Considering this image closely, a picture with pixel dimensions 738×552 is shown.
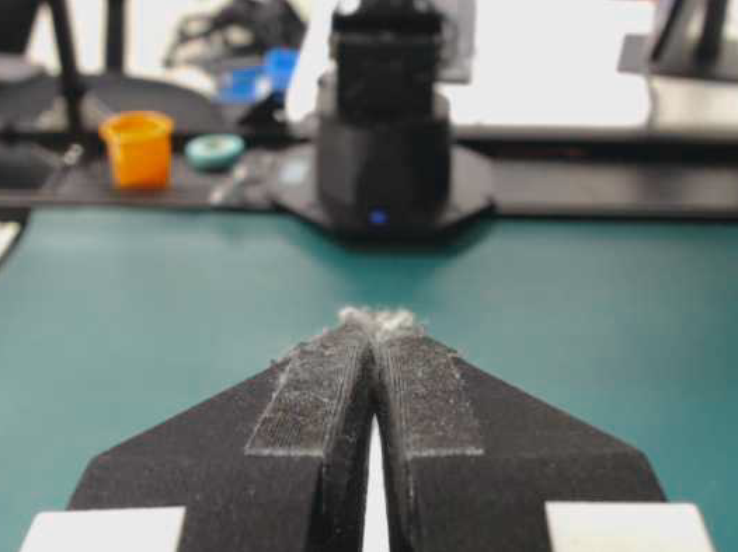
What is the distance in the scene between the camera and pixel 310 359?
130 mm

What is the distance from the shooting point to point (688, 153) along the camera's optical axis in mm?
919

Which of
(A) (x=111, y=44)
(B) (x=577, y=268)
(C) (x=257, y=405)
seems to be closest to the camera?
(C) (x=257, y=405)

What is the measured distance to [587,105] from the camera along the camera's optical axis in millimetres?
940

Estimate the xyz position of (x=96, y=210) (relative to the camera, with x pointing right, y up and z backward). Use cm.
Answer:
(-25.0, 6.0, -84.2)

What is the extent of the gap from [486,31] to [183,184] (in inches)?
18.48

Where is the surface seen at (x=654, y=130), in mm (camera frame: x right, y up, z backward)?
(287, 146, -915)

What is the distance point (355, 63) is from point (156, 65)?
40.97 inches

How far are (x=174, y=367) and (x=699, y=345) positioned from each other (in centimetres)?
38.0

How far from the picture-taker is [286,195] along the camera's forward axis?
32.20 inches

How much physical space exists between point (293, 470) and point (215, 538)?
0.038 feet

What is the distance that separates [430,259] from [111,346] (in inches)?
10.70

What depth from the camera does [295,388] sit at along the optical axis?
11.3 centimetres

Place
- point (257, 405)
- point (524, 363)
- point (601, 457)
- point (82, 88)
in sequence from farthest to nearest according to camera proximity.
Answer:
point (82, 88) > point (524, 363) > point (257, 405) > point (601, 457)

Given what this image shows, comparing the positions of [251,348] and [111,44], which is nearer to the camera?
[251,348]

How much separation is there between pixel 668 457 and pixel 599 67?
1.949ft

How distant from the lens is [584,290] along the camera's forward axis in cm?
73.5

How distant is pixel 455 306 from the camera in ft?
2.341

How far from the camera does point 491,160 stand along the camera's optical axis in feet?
3.043

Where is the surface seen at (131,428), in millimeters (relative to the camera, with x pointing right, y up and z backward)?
(-152, -97, -581)

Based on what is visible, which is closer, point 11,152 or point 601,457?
point 601,457

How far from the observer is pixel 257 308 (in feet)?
2.316

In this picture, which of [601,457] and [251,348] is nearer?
[601,457]
